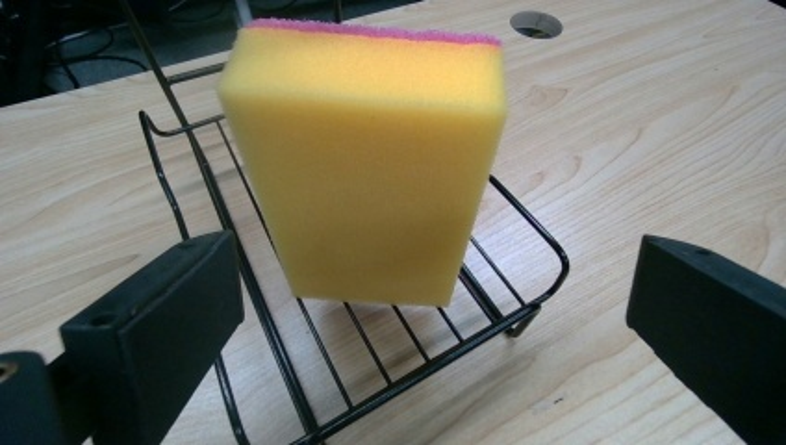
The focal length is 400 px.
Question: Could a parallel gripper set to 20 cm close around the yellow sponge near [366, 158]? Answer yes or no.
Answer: Yes.

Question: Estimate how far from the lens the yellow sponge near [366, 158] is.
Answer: 10.6 cm or so.

